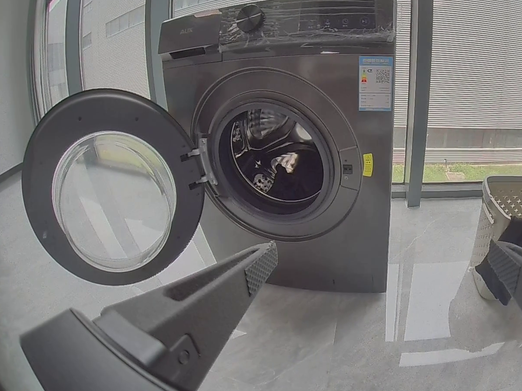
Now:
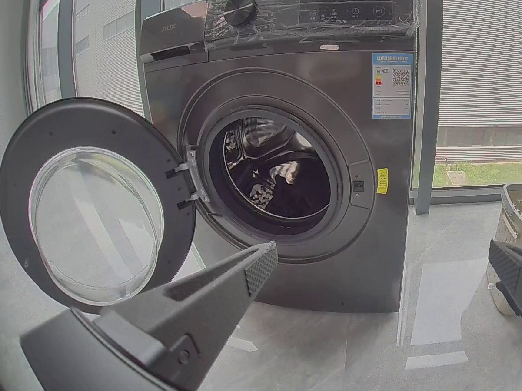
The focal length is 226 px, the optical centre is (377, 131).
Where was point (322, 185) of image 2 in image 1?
[317, 173]
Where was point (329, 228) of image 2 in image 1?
[322, 208]
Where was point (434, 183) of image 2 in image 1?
[427, 180]
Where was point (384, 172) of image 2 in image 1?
[369, 157]
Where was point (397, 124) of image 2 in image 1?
[381, 116]
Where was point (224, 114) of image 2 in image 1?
[233, 106]
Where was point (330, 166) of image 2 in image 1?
[324, 152]
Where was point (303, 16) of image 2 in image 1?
[302, 25]
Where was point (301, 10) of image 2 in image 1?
[301, 20]
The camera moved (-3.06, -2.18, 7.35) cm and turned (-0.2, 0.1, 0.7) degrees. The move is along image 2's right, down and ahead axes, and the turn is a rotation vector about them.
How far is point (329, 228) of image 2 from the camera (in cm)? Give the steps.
Match in image 1: (322, 208)
Lens distortion: too large to triangulate
Depth: about 46.6 cm
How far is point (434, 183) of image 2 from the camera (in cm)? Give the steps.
Match in image 1: (427, 180)
Lens distortion: small
Without the rotation = (427, 180) rotated by (0.2, -0.1, -0.7) degrees = (427, 179)
Parallax in x = 427 - 434 = -7 px, too small to triangulate
Depth: about 117.2 cm
